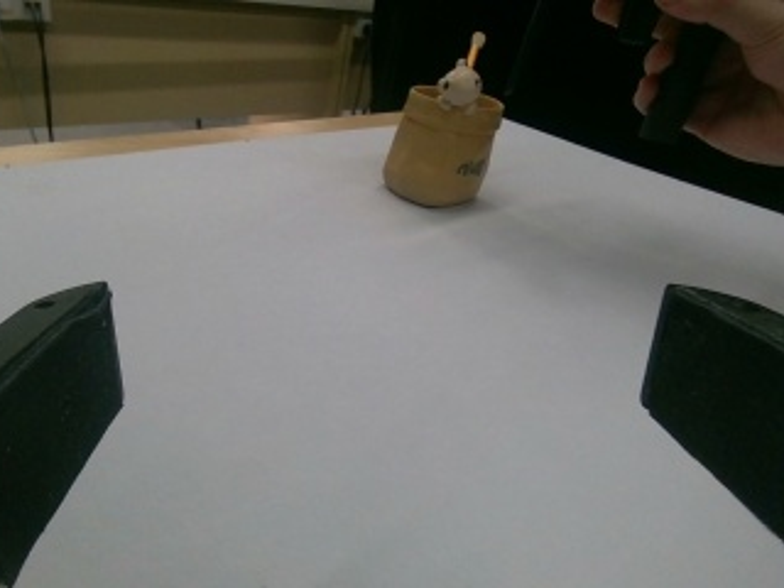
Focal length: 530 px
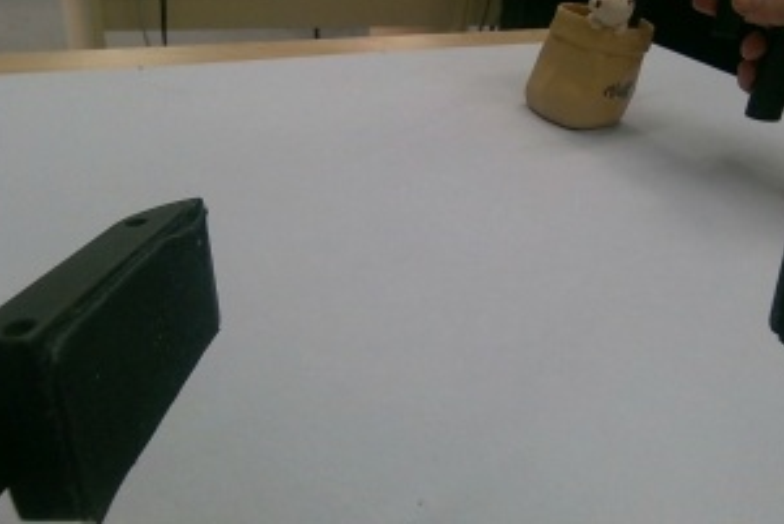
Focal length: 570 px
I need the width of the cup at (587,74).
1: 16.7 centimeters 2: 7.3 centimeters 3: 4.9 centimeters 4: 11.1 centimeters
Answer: 2
